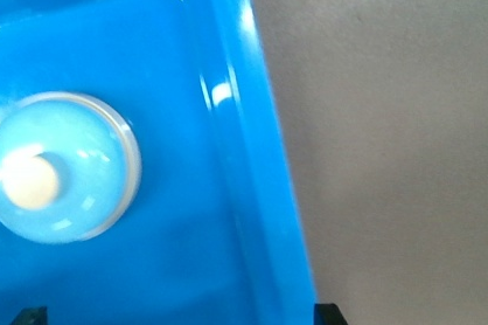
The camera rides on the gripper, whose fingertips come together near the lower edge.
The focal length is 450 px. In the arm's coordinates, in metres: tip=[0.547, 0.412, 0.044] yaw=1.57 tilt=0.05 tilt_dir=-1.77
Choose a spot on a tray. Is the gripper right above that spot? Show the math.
Tray: at (180, 310)
Spot straight below the gripper: (191, 266)
Error right in the picture ≈ -0.006 m
Error up in the picture ≈ -0.022 m
Picture right, in the arm's axes = (cos(yaw), sin(yaw)) = (cos(1.57), sin(1.57)) = (0.001, 1.000)
Picture up, in the arm's axes = (-sin(yaw), cos(yaw)) = (-1.000, 0.001)
Move = error right × picture right + error up × picture up = -0.006 × (0.001, 1.000) + (-0.022) × (-1.000, 0.001) = (0.022, -0.006) m
Target = tip + move = (0.547, 0.412) + (0.022, -0.006) = (0.569, 0.406) m
Length of the move = √(0.022² + (-0.006)²) = 0.023 m
Lined up (within 0.02 m)? 0.023 ≥ 0.02, so no
